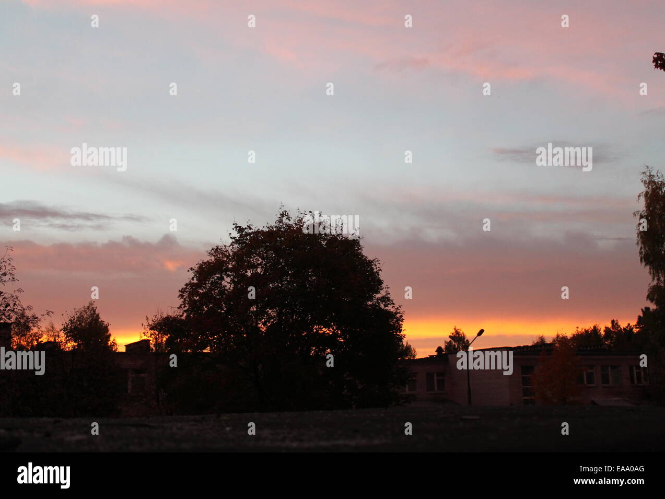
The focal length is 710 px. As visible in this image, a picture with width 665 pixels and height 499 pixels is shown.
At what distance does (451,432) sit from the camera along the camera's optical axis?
11943 mm

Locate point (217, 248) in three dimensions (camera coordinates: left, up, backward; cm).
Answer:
(829, 7, -5104)

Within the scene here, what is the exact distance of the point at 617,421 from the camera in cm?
1455

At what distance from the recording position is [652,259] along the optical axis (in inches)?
2197

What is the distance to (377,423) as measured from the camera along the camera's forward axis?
13.7m

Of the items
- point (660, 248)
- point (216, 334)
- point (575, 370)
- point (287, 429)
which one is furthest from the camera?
point (575, 370)

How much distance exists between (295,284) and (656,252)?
2907 cm

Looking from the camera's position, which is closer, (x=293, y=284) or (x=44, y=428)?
(x=44, y=428)

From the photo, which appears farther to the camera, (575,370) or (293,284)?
(575,370)

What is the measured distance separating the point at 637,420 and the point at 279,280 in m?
33.7

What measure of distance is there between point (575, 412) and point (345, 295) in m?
30.2

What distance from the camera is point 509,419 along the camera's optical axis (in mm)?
14009

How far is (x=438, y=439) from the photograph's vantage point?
1092 centimetres

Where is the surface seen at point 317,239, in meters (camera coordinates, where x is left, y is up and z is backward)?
(1.03, 0.69, -49.84)

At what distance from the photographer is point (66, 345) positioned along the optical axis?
56.7 meters

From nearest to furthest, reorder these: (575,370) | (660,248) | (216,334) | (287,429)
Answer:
(287,429) < (216,334) < (660,248) < (575,370)

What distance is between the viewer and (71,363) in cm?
5058

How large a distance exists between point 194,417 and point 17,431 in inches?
184

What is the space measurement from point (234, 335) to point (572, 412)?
32532 mm

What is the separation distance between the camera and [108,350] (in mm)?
55579

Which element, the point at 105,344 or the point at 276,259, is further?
the point at 105,344

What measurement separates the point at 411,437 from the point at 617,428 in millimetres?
4511

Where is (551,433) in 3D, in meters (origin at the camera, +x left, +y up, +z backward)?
(-3.69, -3.10, -12.00)
